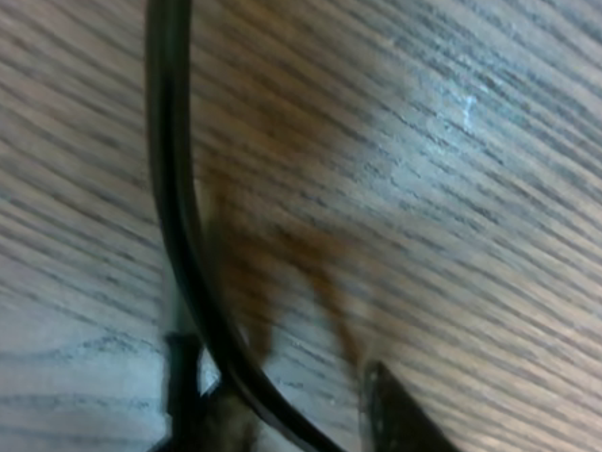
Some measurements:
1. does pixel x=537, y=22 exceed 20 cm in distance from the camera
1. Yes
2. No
2
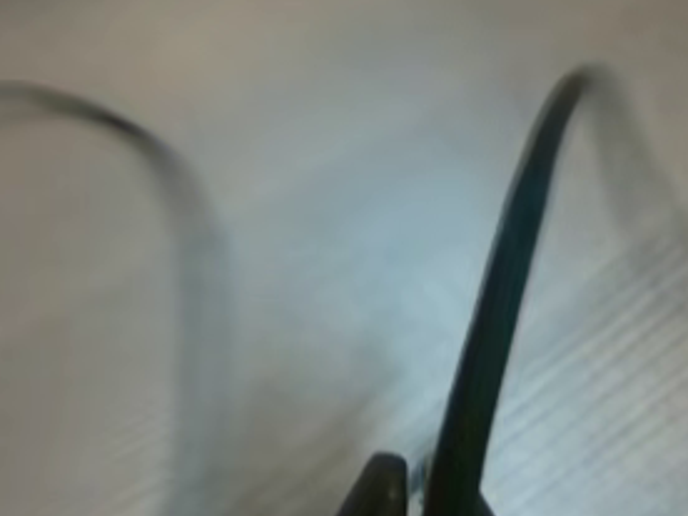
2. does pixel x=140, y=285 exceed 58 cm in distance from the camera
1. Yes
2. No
2
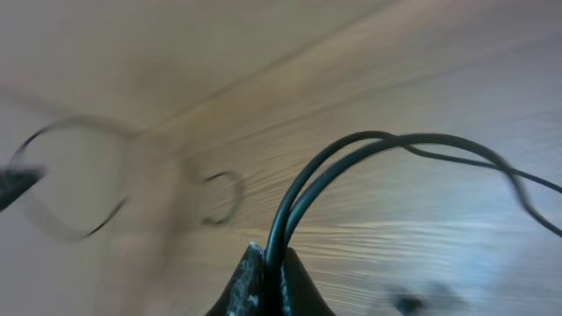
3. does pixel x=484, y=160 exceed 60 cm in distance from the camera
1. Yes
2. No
2
